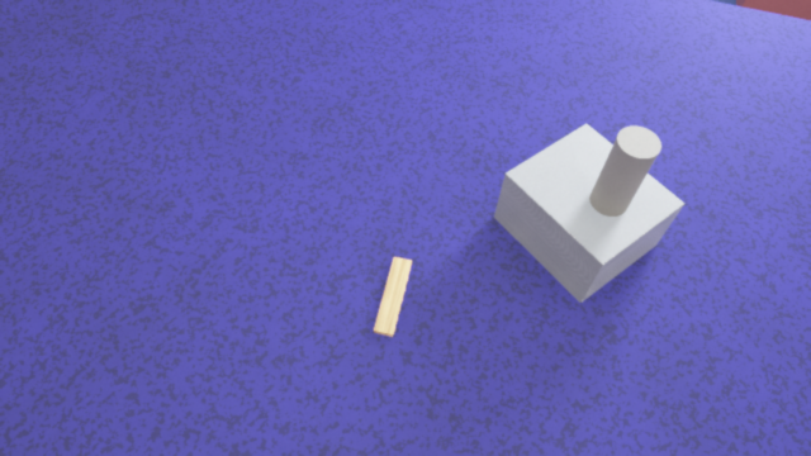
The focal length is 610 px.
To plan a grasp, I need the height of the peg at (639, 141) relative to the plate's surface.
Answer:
approximately 0.066m
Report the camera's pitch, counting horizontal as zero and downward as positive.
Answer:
approximately 56 degrees
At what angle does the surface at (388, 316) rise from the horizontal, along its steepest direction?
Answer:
approximately 0 degrees
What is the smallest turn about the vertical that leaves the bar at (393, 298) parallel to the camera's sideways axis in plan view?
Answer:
approximately 77 degrees
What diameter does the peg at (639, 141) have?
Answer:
approximately 0.029m
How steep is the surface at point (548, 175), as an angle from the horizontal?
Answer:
approximately 0 degrees
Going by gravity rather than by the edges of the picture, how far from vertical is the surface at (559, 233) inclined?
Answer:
approximately 1 degree
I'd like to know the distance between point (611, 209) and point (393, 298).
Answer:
approximately 0.175m
